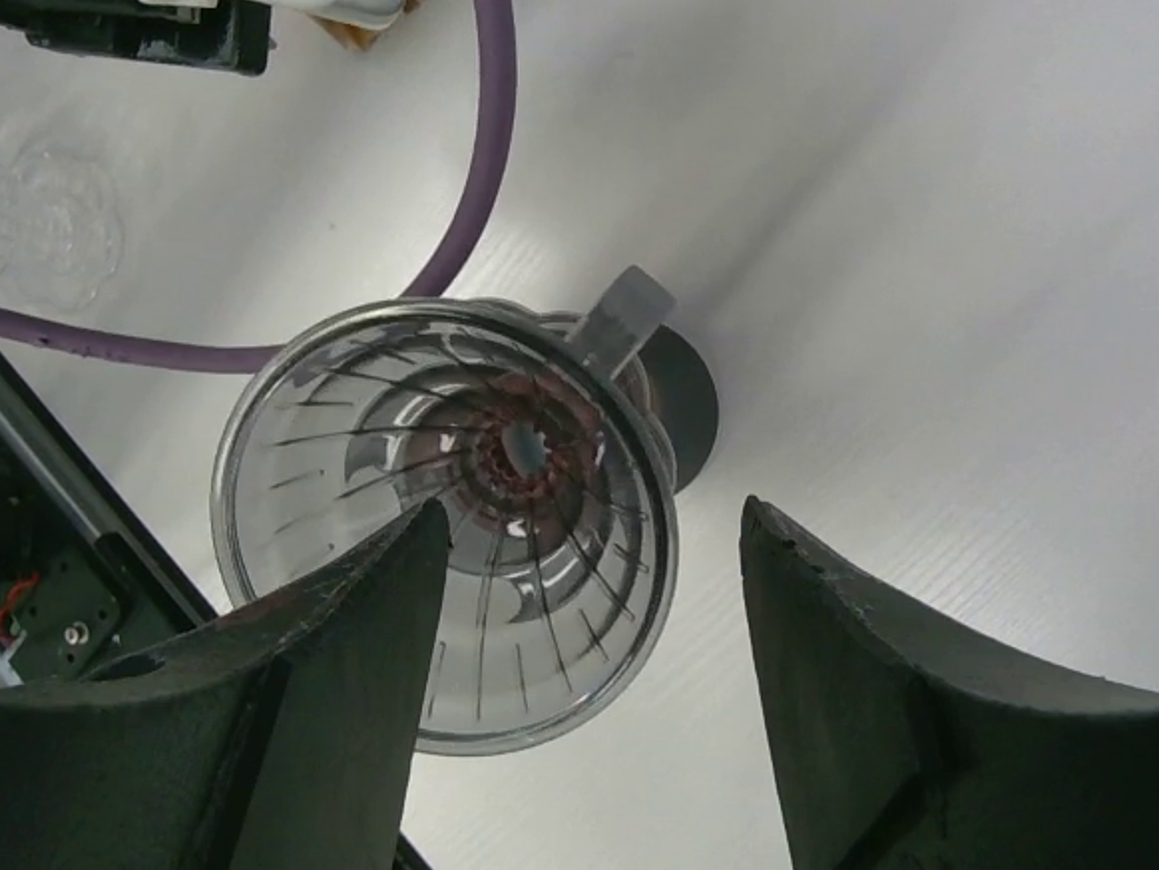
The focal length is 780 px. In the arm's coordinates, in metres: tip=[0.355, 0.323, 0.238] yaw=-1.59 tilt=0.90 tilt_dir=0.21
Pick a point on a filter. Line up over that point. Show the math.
Filter: at (504, 415)
Going straight down, the gripper lands at: (634, 499)
Offset right in the picture ≈ -0.045 m
Offset up in the picture ≈ 0.019 m
Picture right, in the arm's axes = (cos(yaw), sin(yaw)) = (cos(-1.59), sin(-1.59)) = (-0.019, -1.000)
Picture up, in the arm's axes = (-sin(yaw), cos(yaw)) = (1.000, -0.019)
Move = offset right * picture right + offset up * picture up = -0.045 * (-0.019, -1.000) + 0.019 * (1.000, -0.019) = (0.020, 0.045) m
Goal = tip + move = (0.355, 0.323) + (0.020, 0.045) = (0.375, 0.368) m
Distance to move = sqrt(0.020^2 + 0.045^2) = 0.049 m
Lined up already (within 0.02 m)? 0.049 >= 0.02, so no
